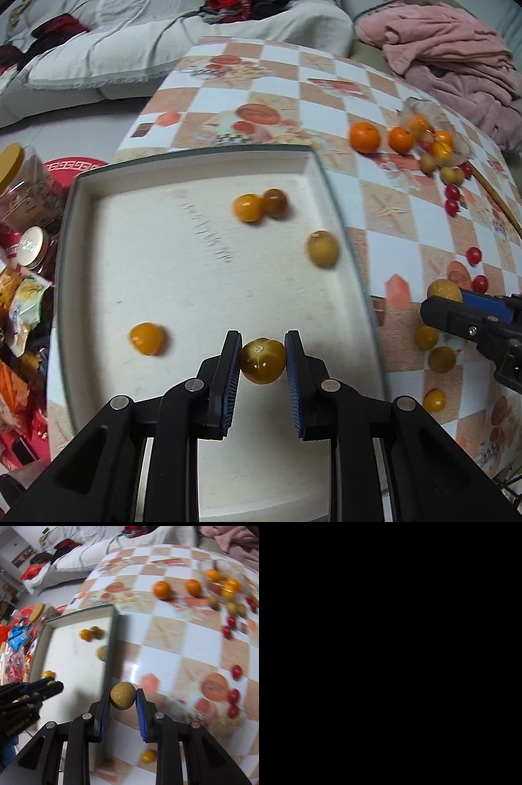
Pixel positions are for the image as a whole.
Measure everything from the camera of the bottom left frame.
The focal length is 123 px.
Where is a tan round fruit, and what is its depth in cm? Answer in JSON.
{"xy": [123, 697], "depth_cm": 10.6}
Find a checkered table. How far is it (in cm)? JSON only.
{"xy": [175, 637], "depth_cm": 18.3}
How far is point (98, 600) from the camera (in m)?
0.271
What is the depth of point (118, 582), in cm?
27.1
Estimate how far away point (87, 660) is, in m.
0.223
